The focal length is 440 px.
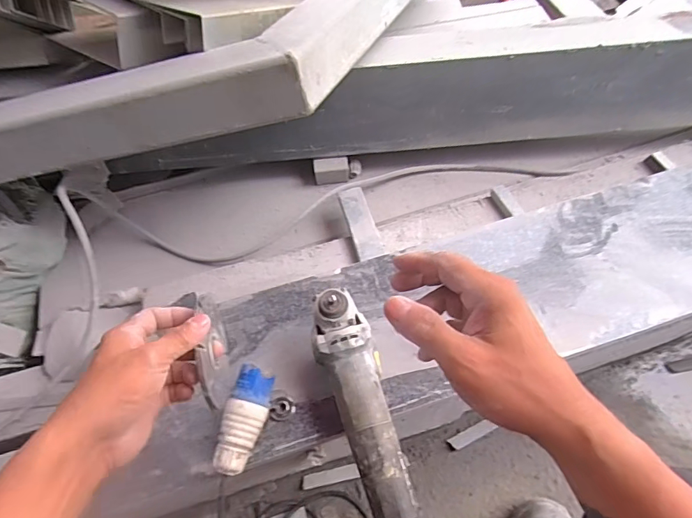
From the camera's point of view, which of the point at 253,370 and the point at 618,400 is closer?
the point at 253,370

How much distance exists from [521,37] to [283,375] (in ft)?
2.03

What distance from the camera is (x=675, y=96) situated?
2.379ft

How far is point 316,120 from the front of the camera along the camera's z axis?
0.74m

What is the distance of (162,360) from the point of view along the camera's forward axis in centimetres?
32.3

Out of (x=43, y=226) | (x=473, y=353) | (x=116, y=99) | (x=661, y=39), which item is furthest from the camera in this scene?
(x=43, y=226)

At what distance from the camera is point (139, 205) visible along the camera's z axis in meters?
0.81

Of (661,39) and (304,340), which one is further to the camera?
(661,39)

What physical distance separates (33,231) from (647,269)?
928 millimetres

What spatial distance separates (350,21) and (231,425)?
0.54m

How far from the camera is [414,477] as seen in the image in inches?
28.96

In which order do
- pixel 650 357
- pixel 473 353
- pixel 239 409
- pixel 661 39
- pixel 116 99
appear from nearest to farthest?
pixel 473 353
pixel 239 409
pixel 116 99
pixel 661 39
pixel 650 357

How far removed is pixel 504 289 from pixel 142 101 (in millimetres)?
500

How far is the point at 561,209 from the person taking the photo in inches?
26.81

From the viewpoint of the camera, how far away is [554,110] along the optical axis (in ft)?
2.46

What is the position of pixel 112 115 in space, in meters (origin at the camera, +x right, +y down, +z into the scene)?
(-0.294, -0.180, 0.559)

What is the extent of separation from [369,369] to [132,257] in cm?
50.0

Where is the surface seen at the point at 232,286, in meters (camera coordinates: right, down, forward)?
(-0.176, 0.043, 0.690)

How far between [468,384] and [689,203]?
0.63 m

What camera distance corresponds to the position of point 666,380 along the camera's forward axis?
79.6cm

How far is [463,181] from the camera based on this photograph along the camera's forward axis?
81.7 cm

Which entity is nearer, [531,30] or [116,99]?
[116,99]

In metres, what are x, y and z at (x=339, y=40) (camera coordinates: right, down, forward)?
(-0.008, -0.292, 0.592)
